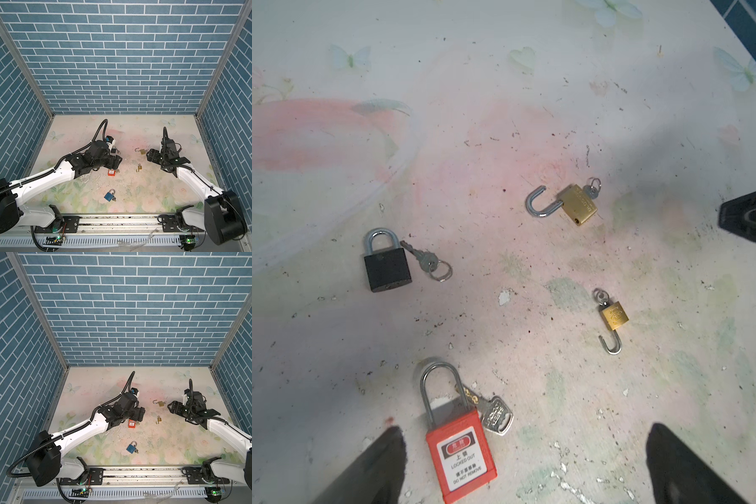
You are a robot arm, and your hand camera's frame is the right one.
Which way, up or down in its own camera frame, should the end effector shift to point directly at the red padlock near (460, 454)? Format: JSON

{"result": "down"}

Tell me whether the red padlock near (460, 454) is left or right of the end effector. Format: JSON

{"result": "left"}

